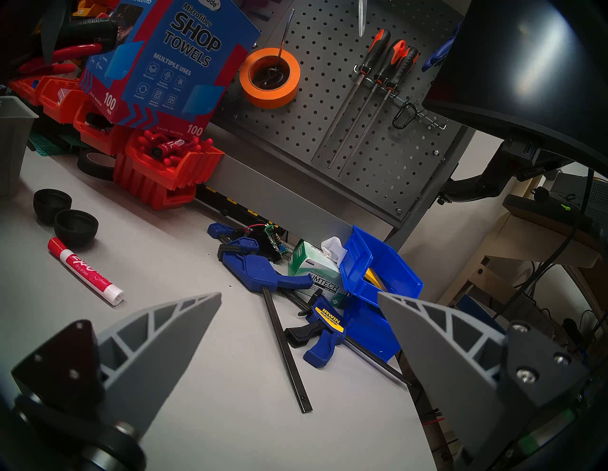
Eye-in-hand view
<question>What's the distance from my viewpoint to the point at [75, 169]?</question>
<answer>approx. 397 mm</answer>
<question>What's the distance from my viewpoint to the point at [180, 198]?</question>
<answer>approx. 473 mm</answer>
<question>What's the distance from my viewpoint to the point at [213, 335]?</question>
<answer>approx. 265 mm</answer>
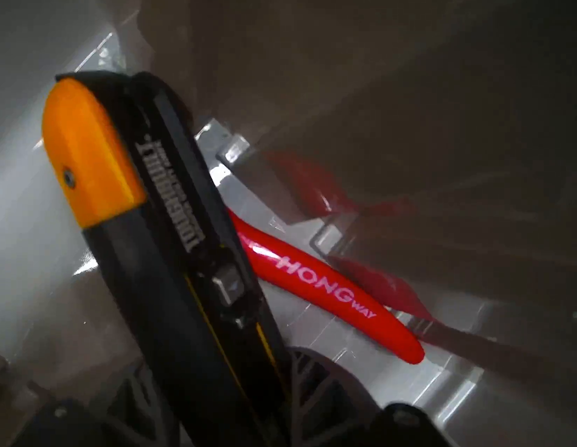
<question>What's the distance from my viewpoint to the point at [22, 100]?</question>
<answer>approx. 95 mm</answer>
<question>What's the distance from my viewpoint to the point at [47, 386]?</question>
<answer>approx. 100 mm</answer>
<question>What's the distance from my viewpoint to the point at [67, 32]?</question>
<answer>approx. 98 mm</answer>
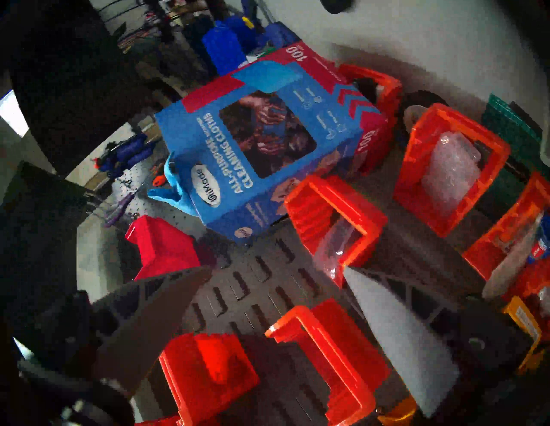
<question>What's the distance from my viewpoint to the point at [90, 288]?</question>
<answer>approx. 653 mm</answer>
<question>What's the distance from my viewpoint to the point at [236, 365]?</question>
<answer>approx. 254 mm</answer>
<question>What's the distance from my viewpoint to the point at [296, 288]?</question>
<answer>approx. 344 mm</answer>
